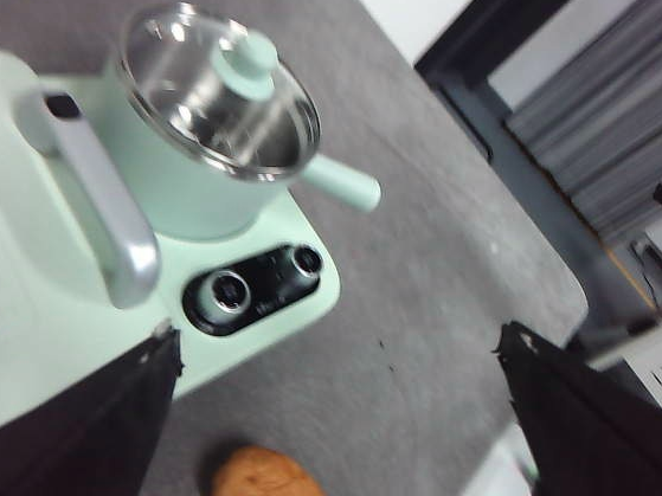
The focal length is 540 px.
<question>By how much should the gripper move forward to bring its tips level with the lid?</question>
<answer>26.9 centimeters.</answer>
<question>sideways + vertical offset from gripper axis to the lid</question>
<answer>Left by 8.4 centimeters / up by 3.2 centimeters.</answer>
